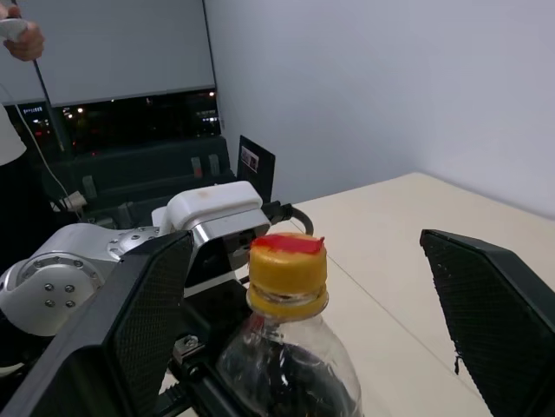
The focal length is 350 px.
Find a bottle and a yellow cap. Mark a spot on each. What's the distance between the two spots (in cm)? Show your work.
Bottle: at (286, 365), depth ≈ 12.1 cm
Yellow cap: at (288, 261), depth ≈ 10.8 cm
Difference across the image ≈ 3.9 cm
Depth difference = 12.1 - 10.8 = 1.3 cm
Total distance = √(difference across the image² + depth difference²) = √(3.9² + 1.3²) = 4.1 cm
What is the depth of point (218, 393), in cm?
14.7
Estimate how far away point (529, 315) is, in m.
0.06
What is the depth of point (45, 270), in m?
0.21
